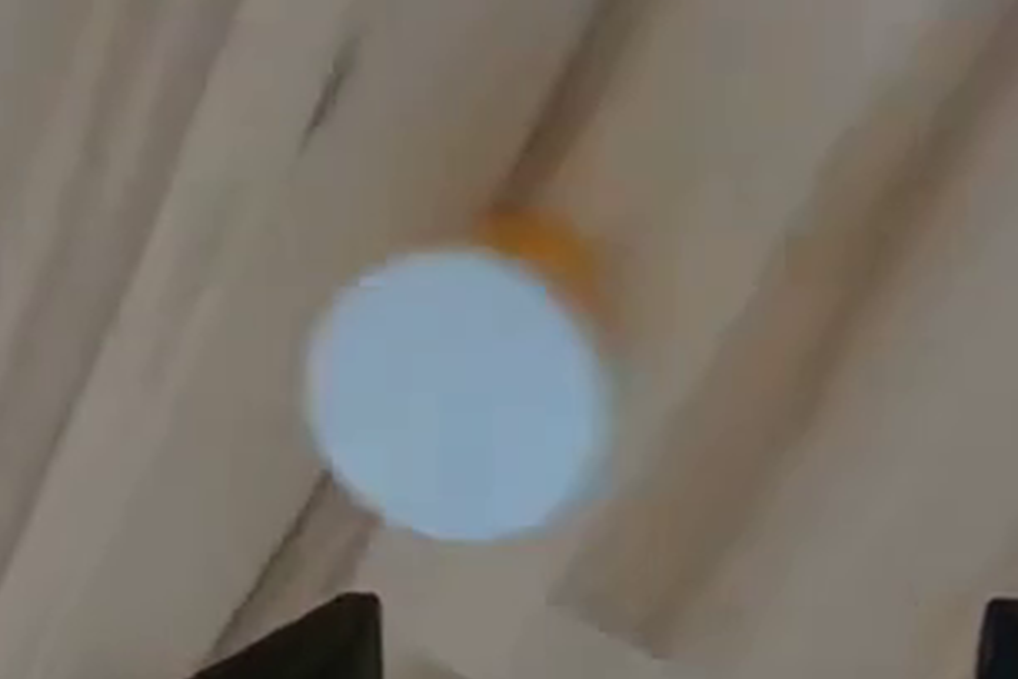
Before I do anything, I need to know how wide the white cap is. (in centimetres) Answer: 4.6
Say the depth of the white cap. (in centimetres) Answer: 16.0
